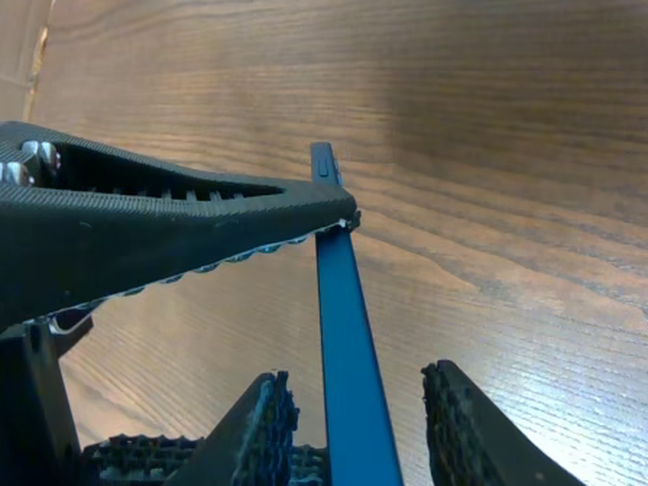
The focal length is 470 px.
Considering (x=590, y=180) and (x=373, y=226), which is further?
(x=373, y=226)

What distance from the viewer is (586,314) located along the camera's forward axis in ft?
0.74

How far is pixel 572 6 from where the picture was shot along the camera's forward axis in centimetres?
24.5

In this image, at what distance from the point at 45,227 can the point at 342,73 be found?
0.30 m

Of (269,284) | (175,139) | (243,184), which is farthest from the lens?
(175,139)

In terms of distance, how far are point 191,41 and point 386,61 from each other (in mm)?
230

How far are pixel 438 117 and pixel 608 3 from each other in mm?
103

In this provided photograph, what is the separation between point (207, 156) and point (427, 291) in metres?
0.24

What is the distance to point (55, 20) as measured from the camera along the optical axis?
2.127 ft

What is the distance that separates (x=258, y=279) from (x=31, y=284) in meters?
0.30

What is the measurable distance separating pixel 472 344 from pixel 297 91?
226 mm

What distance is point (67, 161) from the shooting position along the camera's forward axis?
0.10 m

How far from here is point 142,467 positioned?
137 mm

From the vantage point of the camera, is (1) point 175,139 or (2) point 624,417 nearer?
(2) point 624,417

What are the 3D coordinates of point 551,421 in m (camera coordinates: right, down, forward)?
(0.114, 0.090, 0.232)

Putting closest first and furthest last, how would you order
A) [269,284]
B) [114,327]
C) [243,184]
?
[243,184] → [269,284] → [114,327]

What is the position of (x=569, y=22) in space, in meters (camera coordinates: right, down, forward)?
(0.132, -0.119, 0.245)

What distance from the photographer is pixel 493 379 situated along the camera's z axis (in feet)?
0.82

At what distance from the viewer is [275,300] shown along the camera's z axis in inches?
13.82

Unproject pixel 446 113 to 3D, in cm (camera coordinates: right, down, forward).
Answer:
(7.5, -7.9, 28.3)

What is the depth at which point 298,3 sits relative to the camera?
0.37m

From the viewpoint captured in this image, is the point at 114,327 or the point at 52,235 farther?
the point at 114,327

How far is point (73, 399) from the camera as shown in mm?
513
